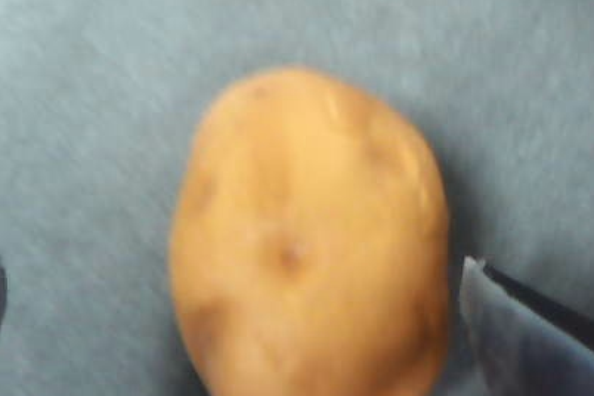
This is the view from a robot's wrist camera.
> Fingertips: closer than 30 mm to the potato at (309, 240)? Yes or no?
Yes.
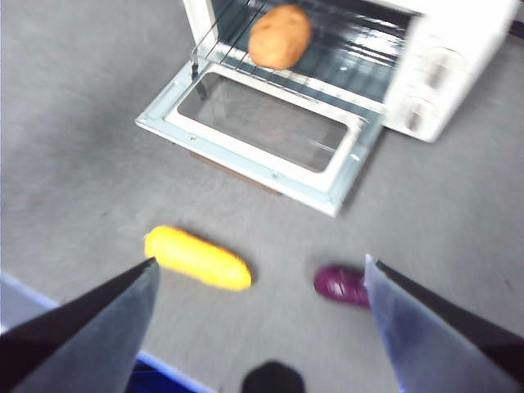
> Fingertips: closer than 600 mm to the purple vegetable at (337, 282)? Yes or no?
Yes.
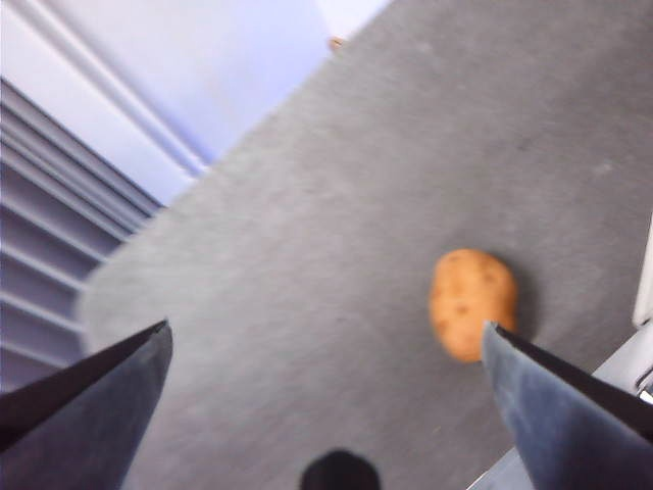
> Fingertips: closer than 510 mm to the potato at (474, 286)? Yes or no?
Yes.
